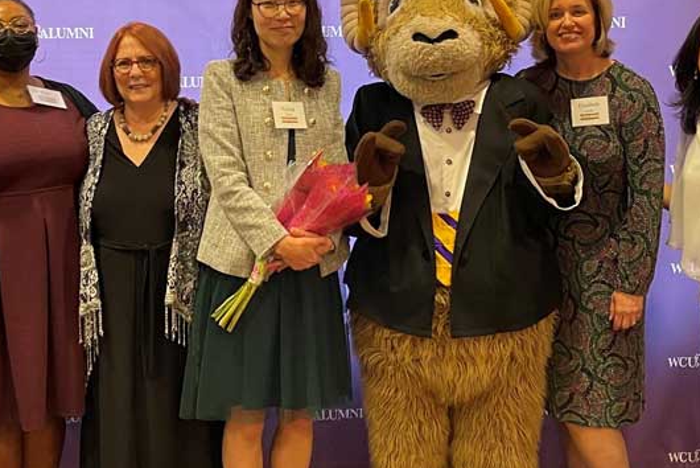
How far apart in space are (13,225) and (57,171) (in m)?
0.17

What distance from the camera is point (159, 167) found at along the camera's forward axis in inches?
92.0

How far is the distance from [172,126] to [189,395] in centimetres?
67

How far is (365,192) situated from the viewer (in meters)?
2.16

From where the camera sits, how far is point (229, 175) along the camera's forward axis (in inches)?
88.1

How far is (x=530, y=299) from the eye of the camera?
2369 mm

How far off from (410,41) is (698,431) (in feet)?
5.41

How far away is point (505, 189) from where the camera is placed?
2.32 m

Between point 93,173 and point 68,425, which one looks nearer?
point 93,173

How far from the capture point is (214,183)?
226 cm

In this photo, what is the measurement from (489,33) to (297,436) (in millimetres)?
1102

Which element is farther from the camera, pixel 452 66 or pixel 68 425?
pixel 68 425

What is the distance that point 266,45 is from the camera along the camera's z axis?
227 centimetres

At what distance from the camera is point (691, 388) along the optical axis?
3.04 m

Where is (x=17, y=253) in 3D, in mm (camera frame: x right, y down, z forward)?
(-824, 47, 2351)

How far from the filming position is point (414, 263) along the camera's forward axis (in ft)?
7.62

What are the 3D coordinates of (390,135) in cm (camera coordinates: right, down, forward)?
(9, -23, 226)

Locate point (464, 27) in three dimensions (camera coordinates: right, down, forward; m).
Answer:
(0.26, -0.47, 2.19)

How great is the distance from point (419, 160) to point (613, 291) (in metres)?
0.59

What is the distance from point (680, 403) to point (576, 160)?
1.11 meters
